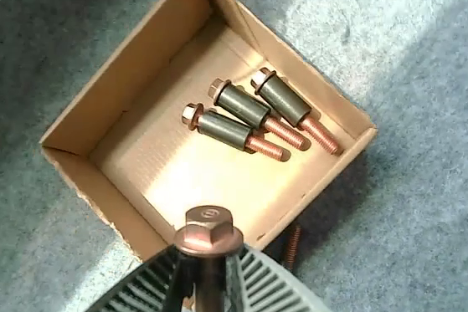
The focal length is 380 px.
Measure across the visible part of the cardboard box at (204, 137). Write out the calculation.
Actual span ≈ 15.6 cm
Edge pixels: (119, 234), (287, 45)
Span in pixels = √((287 - 119)² + (234 - 45)²) = 253 px
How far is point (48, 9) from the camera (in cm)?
31.6
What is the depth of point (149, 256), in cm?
24.5
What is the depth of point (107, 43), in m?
0.30
